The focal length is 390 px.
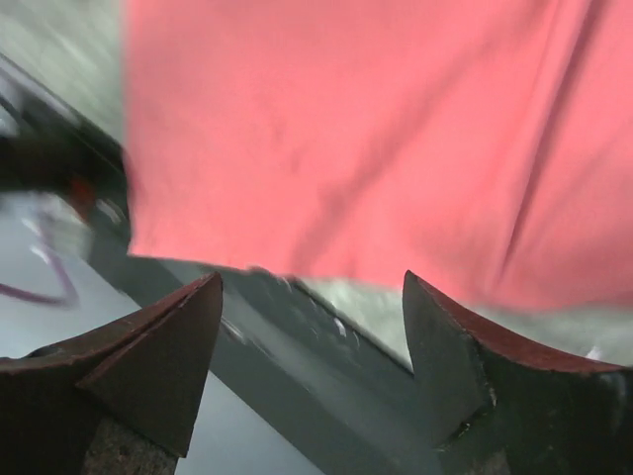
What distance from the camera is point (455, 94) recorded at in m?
0.216

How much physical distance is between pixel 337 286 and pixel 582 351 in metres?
0.147

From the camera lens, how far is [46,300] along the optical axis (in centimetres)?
42.6

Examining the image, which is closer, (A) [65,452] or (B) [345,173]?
(A) [65,452]

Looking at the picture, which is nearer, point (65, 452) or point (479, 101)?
point (65, 452)

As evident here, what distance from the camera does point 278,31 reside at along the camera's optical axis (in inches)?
10.16

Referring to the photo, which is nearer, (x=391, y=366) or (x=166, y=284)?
(x=391, y=366)

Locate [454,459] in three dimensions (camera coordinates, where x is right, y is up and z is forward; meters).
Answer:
(0.030, -0.052, 0.089)

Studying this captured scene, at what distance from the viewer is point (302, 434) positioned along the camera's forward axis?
1.002ft

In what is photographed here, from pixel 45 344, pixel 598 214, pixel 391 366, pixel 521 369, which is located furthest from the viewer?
pixel 45 344

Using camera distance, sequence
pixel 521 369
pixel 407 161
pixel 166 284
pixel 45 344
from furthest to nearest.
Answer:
pixel 45 344 → pixel 166 284 → pixel 407 161 → pixel 521 369

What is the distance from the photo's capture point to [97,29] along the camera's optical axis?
33.5 cm

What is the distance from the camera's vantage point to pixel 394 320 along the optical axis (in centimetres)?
25.6

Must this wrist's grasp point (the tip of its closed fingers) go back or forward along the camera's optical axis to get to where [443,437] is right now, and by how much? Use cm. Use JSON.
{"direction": "back", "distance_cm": 5.2}

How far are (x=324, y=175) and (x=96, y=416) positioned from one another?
0.686 ft

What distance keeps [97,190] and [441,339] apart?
358 millimetres

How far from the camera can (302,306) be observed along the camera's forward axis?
28.4 cm

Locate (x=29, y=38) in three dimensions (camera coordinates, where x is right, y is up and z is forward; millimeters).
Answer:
(-291, 195, 380)

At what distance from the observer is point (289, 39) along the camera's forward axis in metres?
0.256

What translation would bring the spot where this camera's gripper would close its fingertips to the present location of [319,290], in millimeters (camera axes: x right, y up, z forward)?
(2, -21, 128)

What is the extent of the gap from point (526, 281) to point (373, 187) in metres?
0.104

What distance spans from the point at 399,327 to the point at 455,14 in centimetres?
18.7

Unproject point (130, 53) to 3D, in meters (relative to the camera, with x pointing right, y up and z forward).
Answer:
(-0.163, 0.152, 0.323)

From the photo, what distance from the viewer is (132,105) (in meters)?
0.332

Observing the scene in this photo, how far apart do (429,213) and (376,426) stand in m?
0.155

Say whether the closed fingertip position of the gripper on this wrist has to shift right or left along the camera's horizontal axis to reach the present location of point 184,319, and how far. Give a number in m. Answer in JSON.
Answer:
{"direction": "left", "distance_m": 0.035}

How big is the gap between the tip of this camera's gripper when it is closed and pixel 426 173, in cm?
11.8
